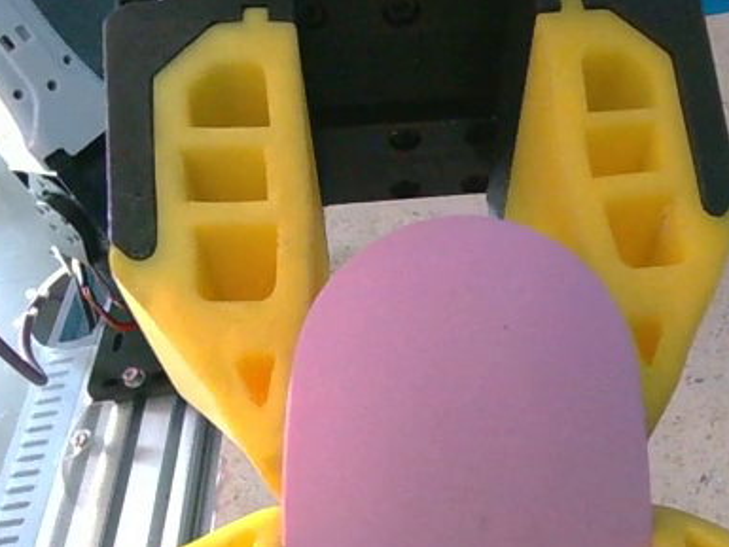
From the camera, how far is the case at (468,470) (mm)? about 78 millimeters
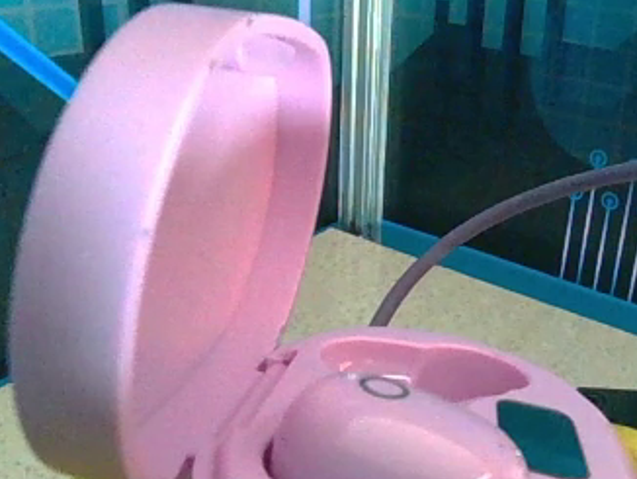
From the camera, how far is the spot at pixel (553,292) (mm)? about 765 millimeters
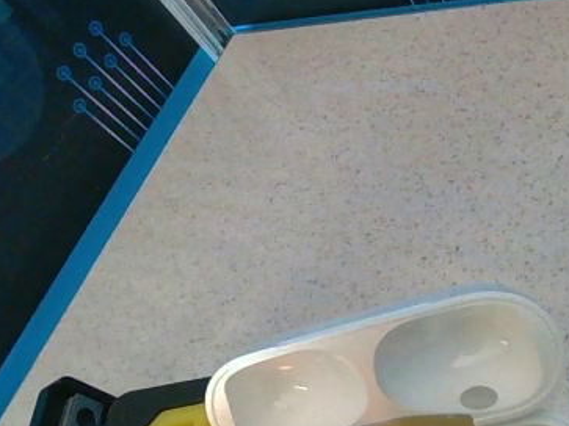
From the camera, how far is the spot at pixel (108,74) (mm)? about 806 millimeters
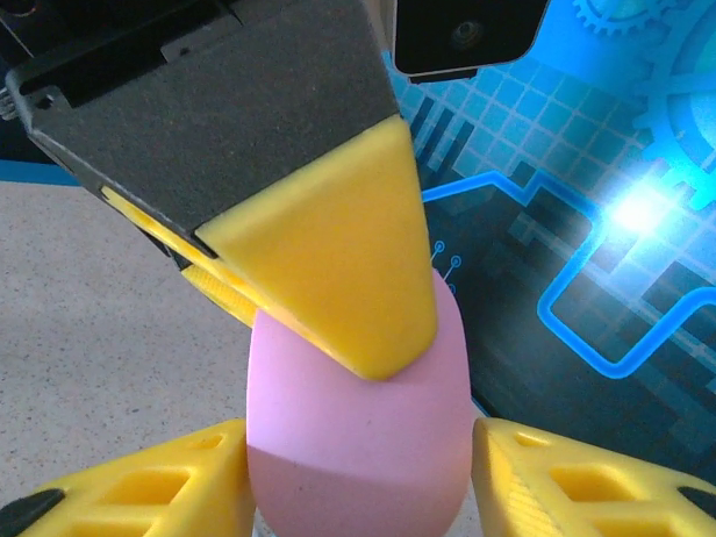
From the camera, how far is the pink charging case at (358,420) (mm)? about 81 millimeters
